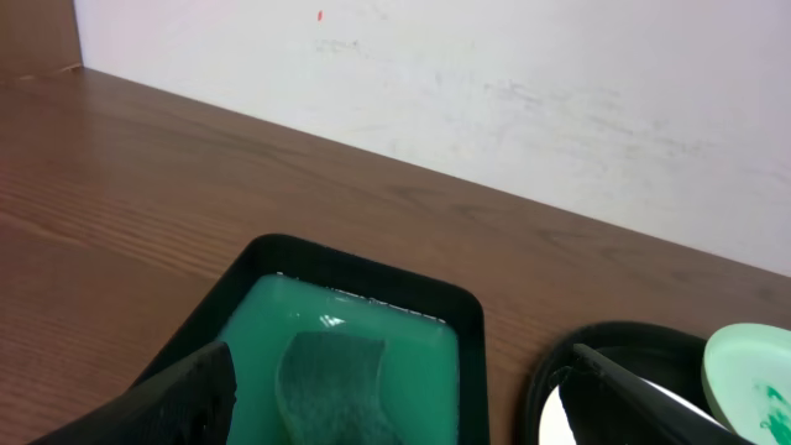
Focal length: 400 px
(1) Operator question: how far should I jog the arm left/right and up/down to center on the green sponge?
(A) 1.7 inches right / 4.7 inches up (B) 1.7 inches left / 4.7 inches down (C) 1.7 inches left / 4.7 inches up (D) 1.7 inches right / 4.7 inches down
Solution: B
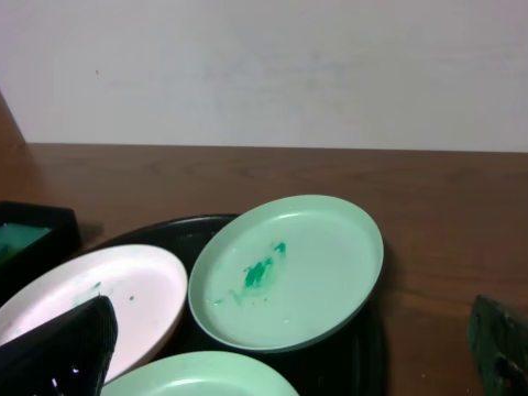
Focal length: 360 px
(2) Operator question: how far should I jog the arm left/right and up/down to center on the wet black tray at <337, 367>?
(A) 1.4 inches right / 5.9 inches up (B) 1.4 inches right / 5.9 inches down (C) 1.4 inches left / 5.9 inches down (D) 1.4 inches left / 5.9 inches up
Solution: B
